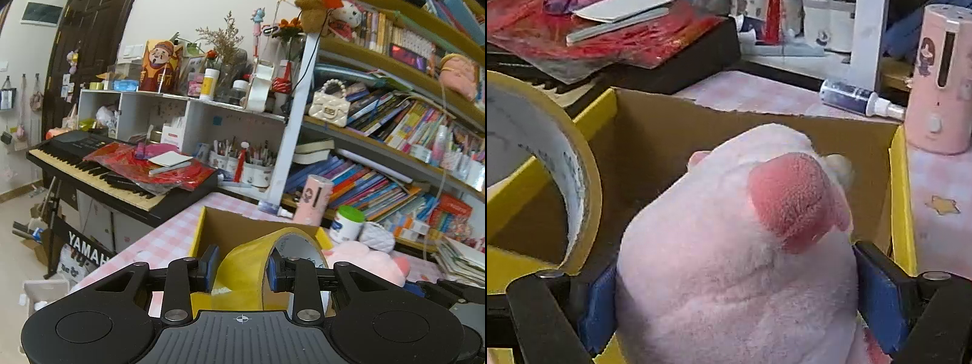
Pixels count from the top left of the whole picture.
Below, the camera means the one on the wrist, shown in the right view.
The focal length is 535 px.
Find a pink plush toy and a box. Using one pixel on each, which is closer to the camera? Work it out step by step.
Pink plush toy: at (738, 278), depth ≈ 10.3 cm
Box: at (903, 200), depth ≈ 31.5 cm
Comparison: 10.3 < 31.5
Closer to the camera: pink plush toy
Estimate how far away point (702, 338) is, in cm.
10.3
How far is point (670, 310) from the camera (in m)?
0.105
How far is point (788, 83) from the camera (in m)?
0.853
